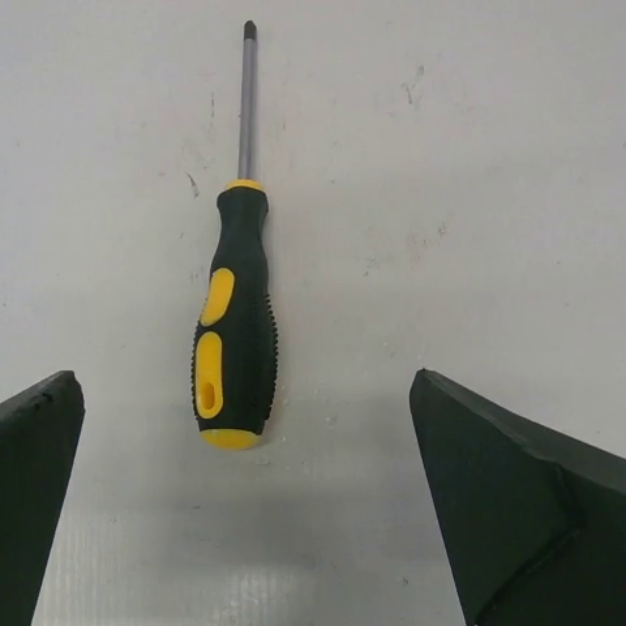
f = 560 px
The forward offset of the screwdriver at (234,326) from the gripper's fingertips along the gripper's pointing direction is 0.04 m.
